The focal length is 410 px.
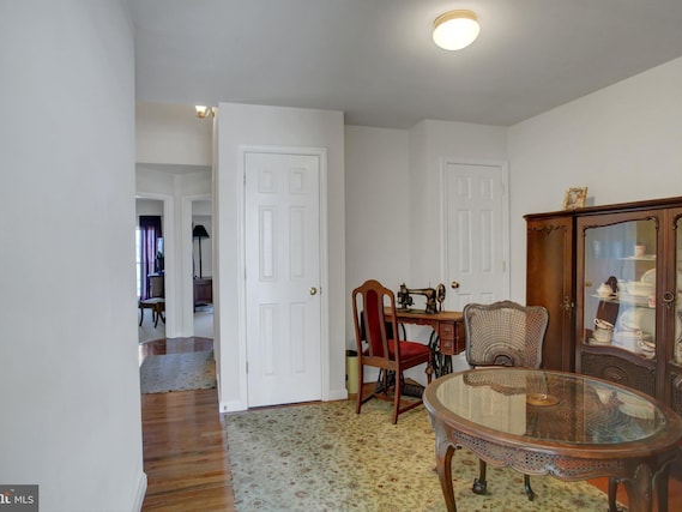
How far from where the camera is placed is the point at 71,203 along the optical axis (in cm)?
119

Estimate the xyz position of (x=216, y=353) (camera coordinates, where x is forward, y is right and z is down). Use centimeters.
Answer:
(422, -130, 101)

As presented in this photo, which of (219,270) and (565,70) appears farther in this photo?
(219,270)

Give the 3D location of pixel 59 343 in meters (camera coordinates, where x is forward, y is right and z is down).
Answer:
(1.07, -0.75, 0.23)

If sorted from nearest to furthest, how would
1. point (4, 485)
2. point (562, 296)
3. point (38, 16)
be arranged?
point (4, 485), point (38, 16), point (562, 296)

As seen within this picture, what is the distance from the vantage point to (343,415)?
3250 millimetres

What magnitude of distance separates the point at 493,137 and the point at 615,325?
2.18 metres

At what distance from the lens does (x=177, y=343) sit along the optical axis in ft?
19.4

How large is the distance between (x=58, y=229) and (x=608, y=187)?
3604 millimetres

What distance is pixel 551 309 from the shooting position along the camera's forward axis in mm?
3301

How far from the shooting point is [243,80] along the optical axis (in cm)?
296

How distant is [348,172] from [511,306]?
2.19 metres

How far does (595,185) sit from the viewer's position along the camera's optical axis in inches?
130

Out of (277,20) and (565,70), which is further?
(565,70)

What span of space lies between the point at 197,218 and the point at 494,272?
26.9 ft

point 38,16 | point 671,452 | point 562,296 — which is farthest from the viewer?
point 562,296

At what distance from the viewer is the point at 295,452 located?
8.60ft

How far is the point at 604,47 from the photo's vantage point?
8.36 feet

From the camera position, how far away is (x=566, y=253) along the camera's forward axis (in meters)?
3.14

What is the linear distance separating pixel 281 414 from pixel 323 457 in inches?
32.2

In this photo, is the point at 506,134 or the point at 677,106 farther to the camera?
the point at 506,134

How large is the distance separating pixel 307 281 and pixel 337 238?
480 millimetres

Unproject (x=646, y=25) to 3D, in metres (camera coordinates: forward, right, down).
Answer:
(2.30, 1.73, -1.30)
